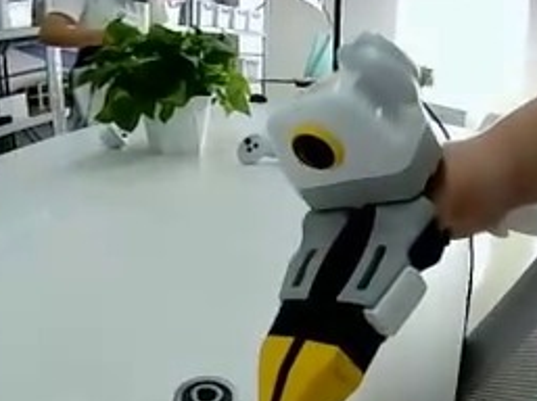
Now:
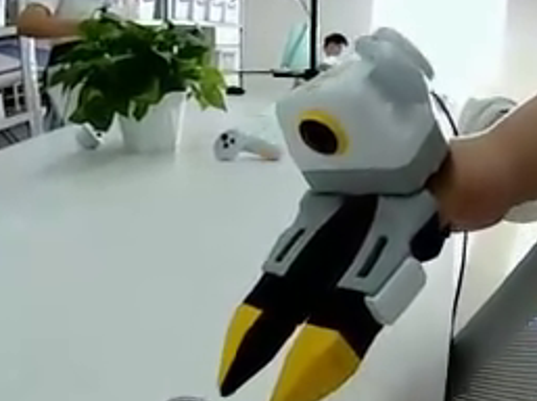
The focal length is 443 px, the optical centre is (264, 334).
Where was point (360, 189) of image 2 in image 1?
moved
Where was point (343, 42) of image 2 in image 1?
hidden
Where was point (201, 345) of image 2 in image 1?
[223, 332]
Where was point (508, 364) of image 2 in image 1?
[519, 363]
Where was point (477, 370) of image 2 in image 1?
[487, 370]
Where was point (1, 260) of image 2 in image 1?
[25, 249]
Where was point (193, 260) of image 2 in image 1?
[215, 256]
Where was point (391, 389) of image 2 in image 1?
[404, 383]
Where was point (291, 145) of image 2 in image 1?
moved
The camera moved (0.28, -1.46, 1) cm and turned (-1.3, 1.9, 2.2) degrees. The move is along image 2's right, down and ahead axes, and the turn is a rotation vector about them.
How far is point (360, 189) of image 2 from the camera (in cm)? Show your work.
In image 1: it moved, so can't triangulate
Depth ≈ 22.1 cm
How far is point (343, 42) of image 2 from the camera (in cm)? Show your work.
In image 1: hidden, so can't triangulate
Depth ≈ 385.9 cm
